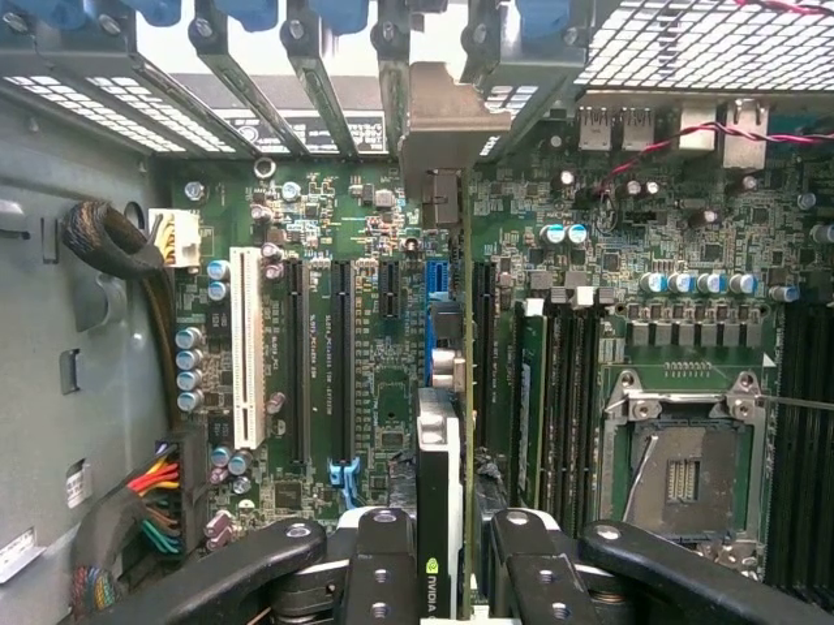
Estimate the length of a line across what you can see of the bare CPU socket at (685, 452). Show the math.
Real size ≈ 7.7 cm
Endpoints: (605, 449), (765, 455)
Size in the image = √((765 - 605)² + (455 - 449)²) = 160 px
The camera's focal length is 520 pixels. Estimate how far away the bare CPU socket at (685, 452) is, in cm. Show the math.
Depth = focal length · real size / size in the image = 520 · 7.7 / 160 = 25.0 cm
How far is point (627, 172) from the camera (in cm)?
22.0
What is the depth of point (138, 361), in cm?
21.0
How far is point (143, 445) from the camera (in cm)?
21.3
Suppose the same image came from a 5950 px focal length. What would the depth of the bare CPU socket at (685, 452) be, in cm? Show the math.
Depth = focal length · real size / size in the image = 5950 · 7.7 / 160 = 286.3 cm
